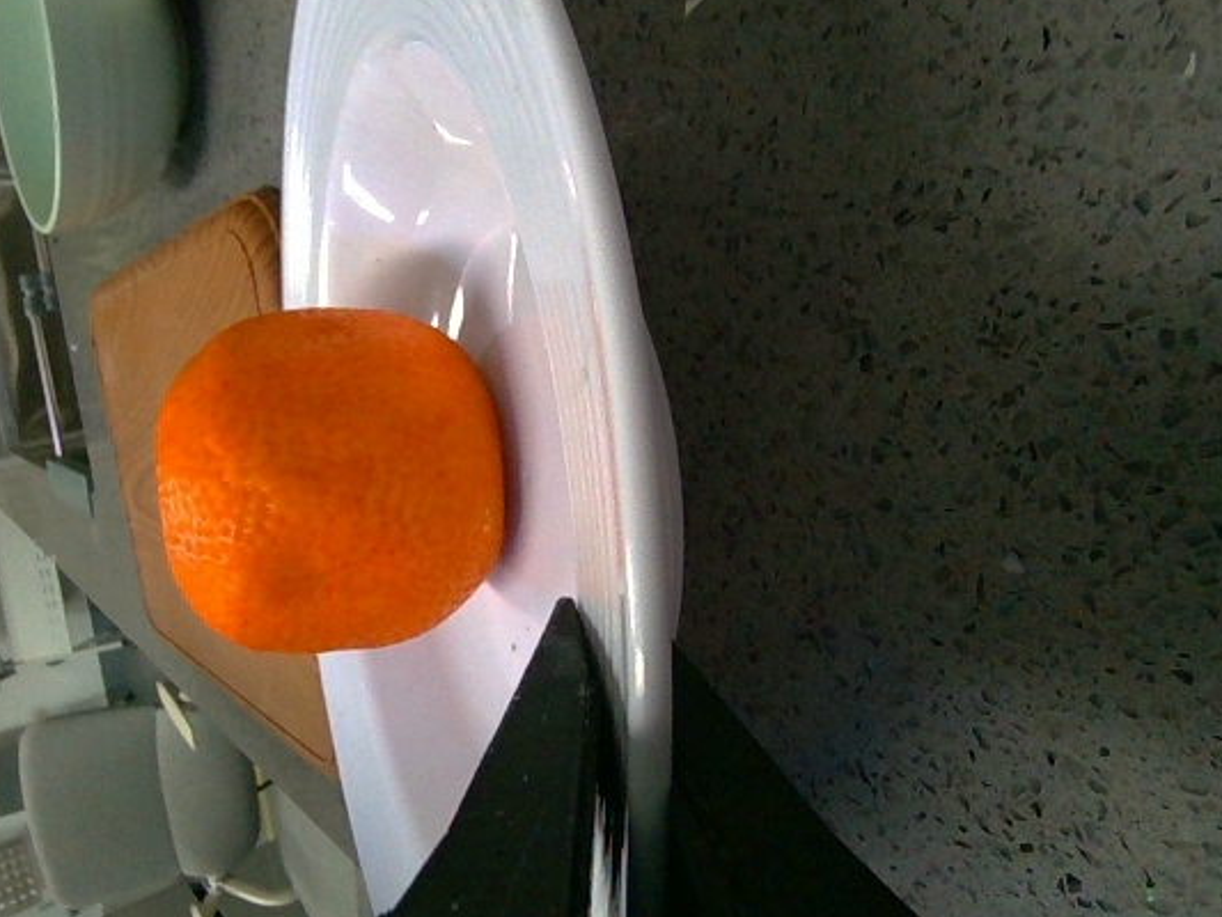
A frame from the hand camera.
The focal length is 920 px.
The orange sits 6 inches from the camera.
